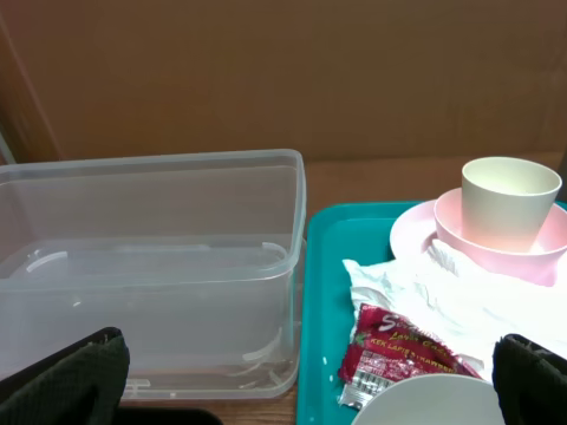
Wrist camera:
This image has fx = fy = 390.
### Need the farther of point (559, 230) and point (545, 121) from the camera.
Point (545, 121).

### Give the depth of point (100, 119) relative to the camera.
Approximately 63.1 cm.

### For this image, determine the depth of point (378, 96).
Approximately 55.7 cm.

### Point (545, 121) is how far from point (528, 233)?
Approximately 35.0 cm.

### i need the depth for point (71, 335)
Approximately 27.2 cm.

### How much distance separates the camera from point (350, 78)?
Approximately 55.0 cm.

